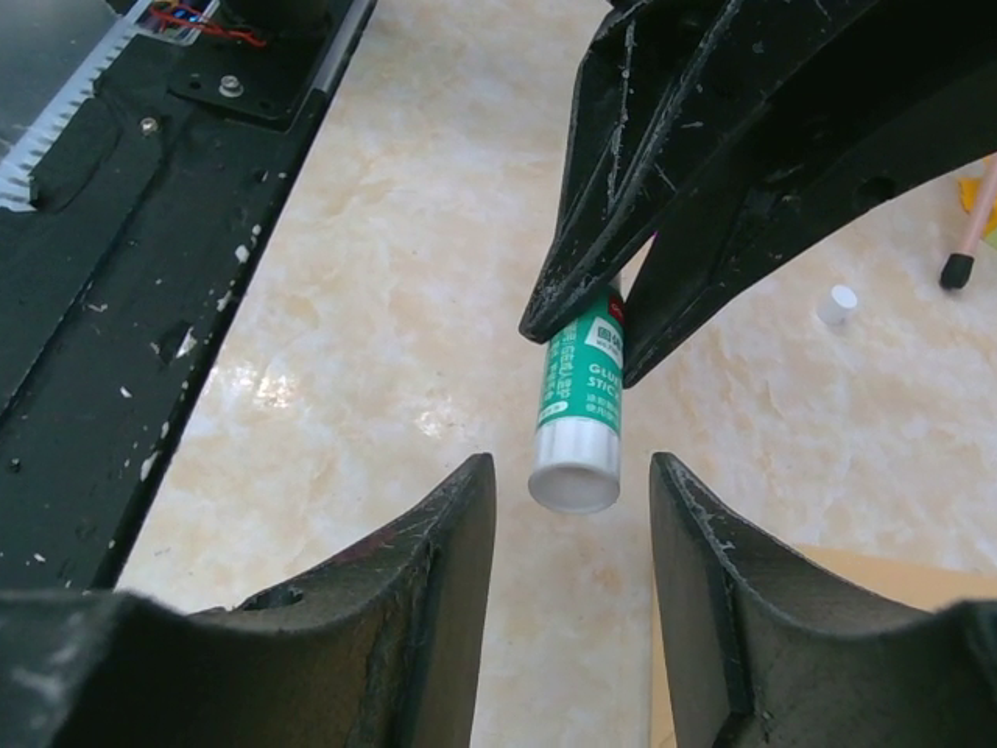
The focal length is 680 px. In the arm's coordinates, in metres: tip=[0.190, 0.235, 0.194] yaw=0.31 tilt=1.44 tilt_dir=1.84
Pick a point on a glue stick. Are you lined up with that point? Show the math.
Glue stick: pixel (574, 476)
Spot straight below the gripper: (572, 471)
Offset right in the image ≈ -0.003 m
Offset up in the image ≈ -0.005 m
Image right, in the arm's axes = (cos(yaw), sin(yaw)) = (cos(0.31), sin(0.31)) = (0.952, 0.305)
Image up, in the arm's axes = (-sin(yaw), cos(yaw)) = (-0.305, 0.952)
Move = offset right · image right + offset up · image up = -0.003 · (0.952, 0.305) + (-0.005) · (-0.305, 0.952) = (-0.001, -0.006) m
Target = tip + move = (0.190, 0.235) + (-0.001, -0.006) = (0.189, 0.229) m
Distance to move = √((-0.001)² + (-0.006)²) = 0.006 m
Lined up (within 0.02 m)? 0.006 < 0.02, so yes
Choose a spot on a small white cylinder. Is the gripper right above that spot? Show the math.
Small white cylinder: pixel (840, 303)
Spot straight below the gripper: (572, 471)
Offset right in the image ≈ 0.232 m
Offset up in the image ≈ 0.224 m
Image right, in the arm's axes = (cos(yaw), sin(yaw)) = (cos(0.31), sin(0.31)) = (0.952, 0.305)
Image up, in the arm's axes = (-sin(yaw), cos(yaw)) = (-0.305, 0.952)
Move = offset right · image right + offset up · image up = 0.232 · (0.952, 0.305) + 0.224 · (-0.305, 0.952) = (0.153, 0.284) m
Target = tip + move = (0.190, 0.235) + (0.153, 0.284) = (0.343, 0.519) m
Distance to move = √(0.153² + 0.284²) = 0.323 m
Lined up (within 0.02 m)? 0.323 ≥ 0.02, so no
